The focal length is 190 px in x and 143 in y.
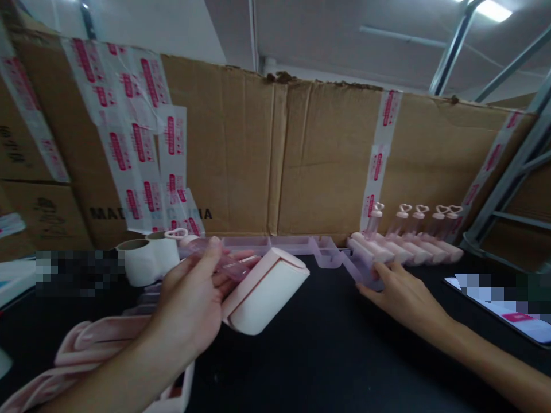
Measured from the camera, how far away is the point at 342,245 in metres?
0.529

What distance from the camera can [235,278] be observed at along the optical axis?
233 mm

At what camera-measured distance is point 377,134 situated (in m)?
0.399

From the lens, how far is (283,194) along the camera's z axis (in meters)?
0.449

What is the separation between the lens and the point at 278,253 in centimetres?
21.5

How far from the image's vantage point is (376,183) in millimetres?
454

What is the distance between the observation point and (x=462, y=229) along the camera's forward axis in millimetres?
542

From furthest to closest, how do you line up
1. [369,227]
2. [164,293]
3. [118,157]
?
[369,227], [118,157], [164,293]

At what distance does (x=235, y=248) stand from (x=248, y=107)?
1.358 ft

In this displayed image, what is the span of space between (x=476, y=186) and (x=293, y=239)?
0.574 m

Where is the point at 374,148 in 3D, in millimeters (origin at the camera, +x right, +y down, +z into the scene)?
(232, -179, 416)

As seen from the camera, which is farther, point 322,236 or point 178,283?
point 322,236

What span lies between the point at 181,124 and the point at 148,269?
0.346m

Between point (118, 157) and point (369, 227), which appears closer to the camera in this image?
point (118, 157)

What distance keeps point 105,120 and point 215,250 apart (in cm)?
36.3

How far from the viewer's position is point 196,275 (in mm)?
200

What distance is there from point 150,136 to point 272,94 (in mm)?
245

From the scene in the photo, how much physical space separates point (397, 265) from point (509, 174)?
0.530 meters

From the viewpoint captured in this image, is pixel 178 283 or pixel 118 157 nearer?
pixel 178 283

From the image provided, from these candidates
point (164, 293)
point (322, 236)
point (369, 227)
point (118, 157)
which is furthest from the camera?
point (322, 236)

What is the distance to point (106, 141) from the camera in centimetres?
37.0

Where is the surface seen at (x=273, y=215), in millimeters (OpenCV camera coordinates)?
(-3, 28, 465)

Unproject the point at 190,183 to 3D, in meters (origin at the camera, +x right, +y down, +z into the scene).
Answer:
(-0.176, -0.064, 0.414)
